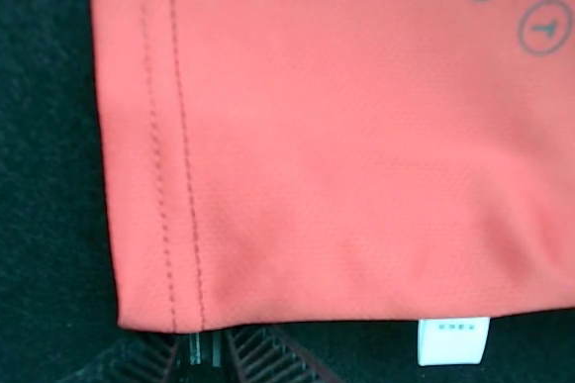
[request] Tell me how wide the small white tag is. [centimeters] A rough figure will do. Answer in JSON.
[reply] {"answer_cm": 2}
